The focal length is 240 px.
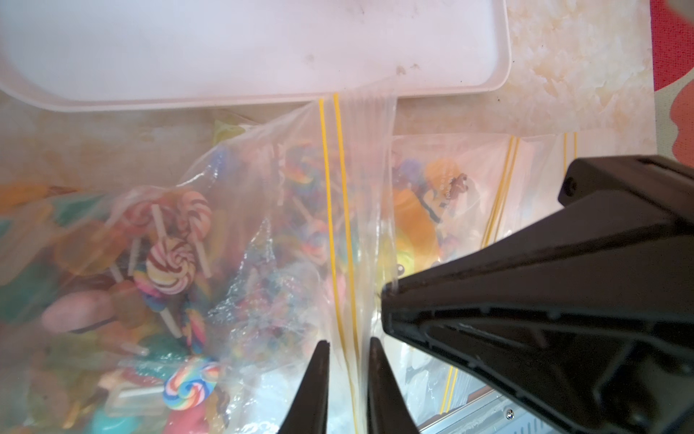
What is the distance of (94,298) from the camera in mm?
113

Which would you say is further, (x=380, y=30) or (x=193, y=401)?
(x=380, y=30)

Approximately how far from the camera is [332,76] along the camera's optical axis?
0.188 m

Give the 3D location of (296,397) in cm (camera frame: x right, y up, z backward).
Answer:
(-1.3, -4.8, -6.7)

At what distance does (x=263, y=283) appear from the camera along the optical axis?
14.6 cm

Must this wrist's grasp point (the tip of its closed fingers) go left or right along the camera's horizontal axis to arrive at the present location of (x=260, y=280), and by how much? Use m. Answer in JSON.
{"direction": "left", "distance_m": 0.049}

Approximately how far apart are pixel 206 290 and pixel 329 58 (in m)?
0.172

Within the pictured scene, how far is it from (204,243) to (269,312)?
5.3 cm

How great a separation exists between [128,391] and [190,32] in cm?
19.5

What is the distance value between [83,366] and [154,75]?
0.494 ft

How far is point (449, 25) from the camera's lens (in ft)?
0.745

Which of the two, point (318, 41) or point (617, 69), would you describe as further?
point (617, 69)

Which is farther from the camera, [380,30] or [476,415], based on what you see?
[476,415]

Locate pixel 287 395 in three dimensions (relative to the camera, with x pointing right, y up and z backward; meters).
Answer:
(-0.034, -0.107, -0.152)

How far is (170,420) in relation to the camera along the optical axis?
0.130 meters

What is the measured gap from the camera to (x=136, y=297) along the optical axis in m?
0.119

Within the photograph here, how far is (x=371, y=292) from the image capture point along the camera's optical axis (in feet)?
0.424

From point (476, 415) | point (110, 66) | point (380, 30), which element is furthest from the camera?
point (476, 415)

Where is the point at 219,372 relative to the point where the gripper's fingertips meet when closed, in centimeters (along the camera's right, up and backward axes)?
(-7.0, -3.4, -4.2)

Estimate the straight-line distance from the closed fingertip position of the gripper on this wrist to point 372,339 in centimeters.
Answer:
1.4

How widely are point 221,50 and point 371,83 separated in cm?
11.1

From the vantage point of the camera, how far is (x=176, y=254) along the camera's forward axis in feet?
0.418

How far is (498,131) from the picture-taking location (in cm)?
25.6

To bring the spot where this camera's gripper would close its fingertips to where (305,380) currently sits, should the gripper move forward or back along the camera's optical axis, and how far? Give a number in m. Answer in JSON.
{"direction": "back", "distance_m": 0.023}

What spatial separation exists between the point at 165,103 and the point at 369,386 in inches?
7.16

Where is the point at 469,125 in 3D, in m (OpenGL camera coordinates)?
(0.127, 0.082, -0.243)

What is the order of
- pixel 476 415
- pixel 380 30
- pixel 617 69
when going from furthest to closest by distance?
pixel 617 69
pixel 476 415
pixel 380 30
